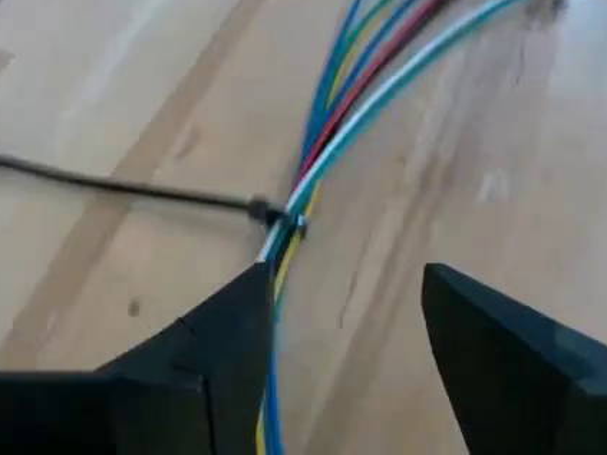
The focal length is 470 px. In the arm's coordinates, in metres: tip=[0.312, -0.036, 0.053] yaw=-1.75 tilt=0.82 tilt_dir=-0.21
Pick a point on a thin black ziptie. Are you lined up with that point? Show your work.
Thin black ziptie: at (277, 214)
Going straight down, the gripper lands at: (315, 334)
Offset right in the picture ≈ -0.014 m
Offset up in the picture ≈ 0.043 m
Picture right, in the arm's axes = (cos(yaw), sin(yaw)) = (cos(-1.75), sin(-1.75)) = (-0.178, -0.984)
Picture up, in the arm's axes = (-sin(yaw), cos(yaw)) = (0.984, -0.178)
Move = offset right · picture right + offset up · picture up = -0.014 · (-0.178, -0.984) + 0.043 · (0.984, -0.178) = (0.045, 0.006) m
Goal = tip + move = (0.312, -0.036) + (0.045, 0.006) = (0.357, -0.030) m
Distance to move = √(0.045² + 0.006²) = 0.045 m
Lined up (within 0.02 m)? 0.045 ≥ 0.02, so no
